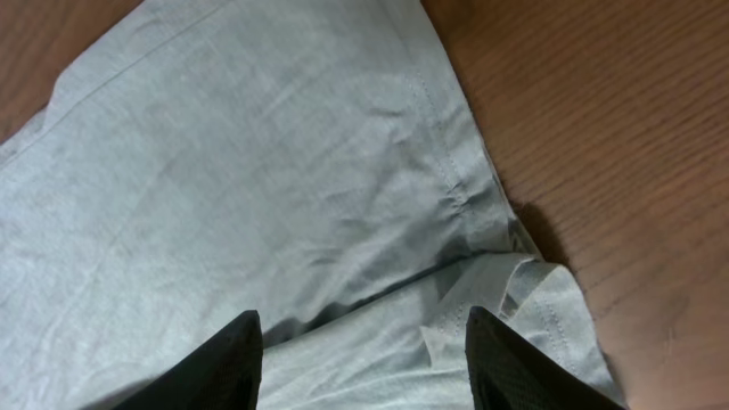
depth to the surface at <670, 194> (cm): 15.7
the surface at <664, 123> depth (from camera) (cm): 15.0
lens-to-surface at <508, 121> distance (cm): 16.1
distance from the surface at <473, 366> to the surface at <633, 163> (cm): 12.5
